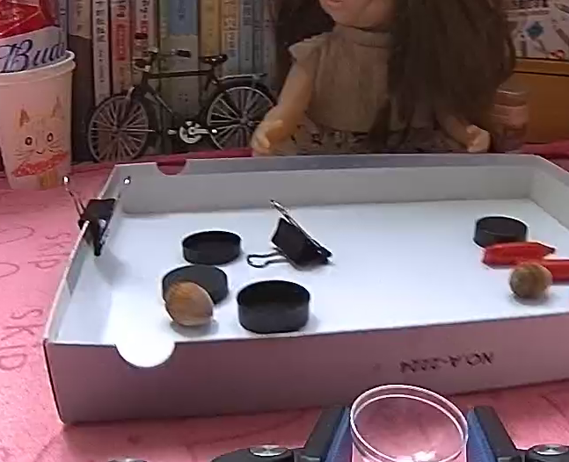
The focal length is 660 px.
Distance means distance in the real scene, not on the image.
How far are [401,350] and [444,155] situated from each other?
0.247 m

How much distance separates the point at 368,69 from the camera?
48.9 centimetres

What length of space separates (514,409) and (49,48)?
40.9 centimetres

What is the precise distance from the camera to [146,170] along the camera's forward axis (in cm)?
43.1

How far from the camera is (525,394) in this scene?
0.247 metres

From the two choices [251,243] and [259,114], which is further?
[259,114]

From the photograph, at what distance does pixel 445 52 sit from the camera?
0.457 metres

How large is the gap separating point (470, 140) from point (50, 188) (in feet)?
1.068

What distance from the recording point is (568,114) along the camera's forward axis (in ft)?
1.957

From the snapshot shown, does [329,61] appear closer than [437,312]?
No

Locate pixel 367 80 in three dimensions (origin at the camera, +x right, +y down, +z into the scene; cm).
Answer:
(6.1, -11.6, 49.1)

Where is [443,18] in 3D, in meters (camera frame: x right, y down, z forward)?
(0.110, -0.155, 0.447)

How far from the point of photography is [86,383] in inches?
8.85

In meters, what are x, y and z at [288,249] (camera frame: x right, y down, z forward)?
(0.002, 0.010, 0.362)

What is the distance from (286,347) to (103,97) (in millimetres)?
408

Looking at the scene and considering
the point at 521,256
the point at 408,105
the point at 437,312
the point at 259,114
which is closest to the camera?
the point at 437,312

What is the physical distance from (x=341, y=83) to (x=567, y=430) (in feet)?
1.116

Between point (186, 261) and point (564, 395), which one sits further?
point (186, 261)

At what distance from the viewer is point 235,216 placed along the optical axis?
1.404 ft

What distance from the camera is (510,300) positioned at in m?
0.320

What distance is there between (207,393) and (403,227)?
0.217m

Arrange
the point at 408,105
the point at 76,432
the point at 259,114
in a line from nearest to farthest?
the point at 76,432, the point at 408,105, the point at 259,114

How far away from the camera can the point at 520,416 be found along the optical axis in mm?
233
